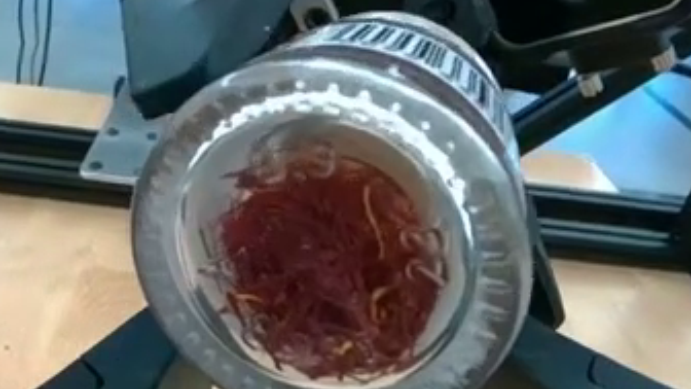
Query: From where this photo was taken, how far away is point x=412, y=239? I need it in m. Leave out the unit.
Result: 0.067
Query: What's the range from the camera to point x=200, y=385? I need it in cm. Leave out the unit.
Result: 8.8
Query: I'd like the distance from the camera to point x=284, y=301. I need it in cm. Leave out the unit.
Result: 7.0
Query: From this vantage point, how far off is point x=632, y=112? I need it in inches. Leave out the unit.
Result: 129.4
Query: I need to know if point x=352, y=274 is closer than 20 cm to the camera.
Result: yes
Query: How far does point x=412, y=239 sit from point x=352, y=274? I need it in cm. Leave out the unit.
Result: 0.7
